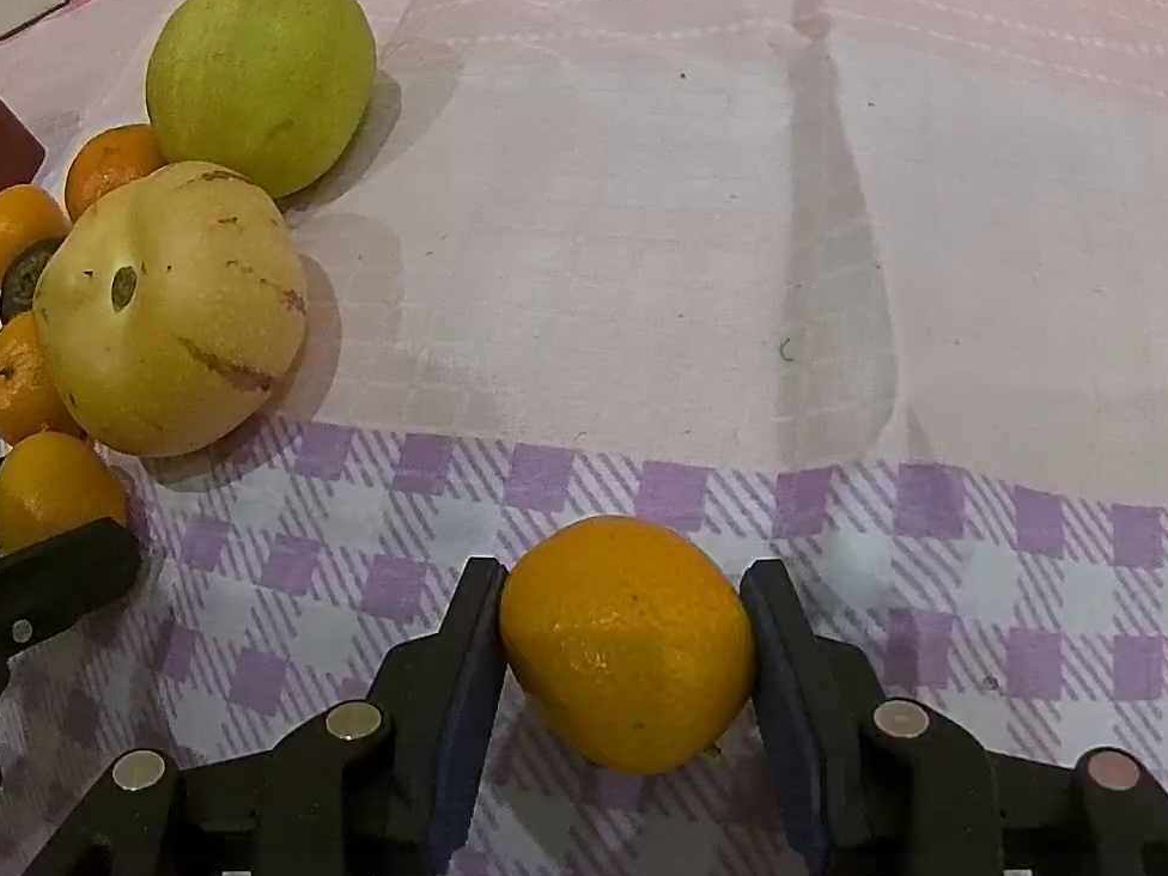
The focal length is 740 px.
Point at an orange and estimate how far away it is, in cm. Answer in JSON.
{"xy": [628, 643], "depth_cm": 9.4}
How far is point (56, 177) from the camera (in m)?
0.225
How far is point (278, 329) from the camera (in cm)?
13.8
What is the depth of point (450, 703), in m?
0.081
